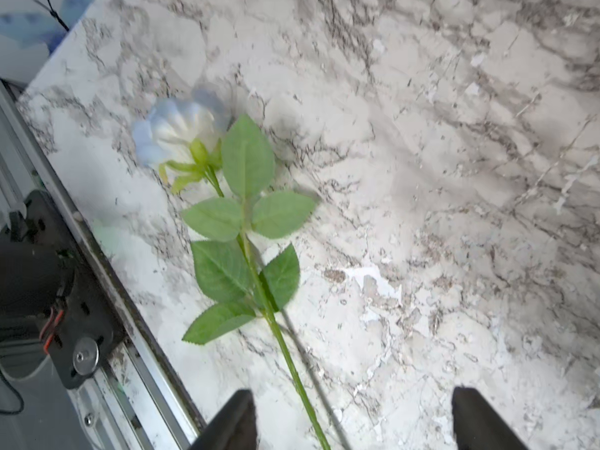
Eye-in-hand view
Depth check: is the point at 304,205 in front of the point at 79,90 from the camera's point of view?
Yes
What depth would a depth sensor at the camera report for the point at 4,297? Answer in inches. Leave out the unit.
12.1
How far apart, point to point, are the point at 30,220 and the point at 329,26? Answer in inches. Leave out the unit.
14.0
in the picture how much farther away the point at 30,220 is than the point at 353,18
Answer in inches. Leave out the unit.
3.9
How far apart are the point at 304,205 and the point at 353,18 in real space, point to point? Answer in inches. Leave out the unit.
6.4
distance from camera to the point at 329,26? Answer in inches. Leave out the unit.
11.9
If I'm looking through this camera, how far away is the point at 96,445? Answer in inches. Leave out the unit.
12.6
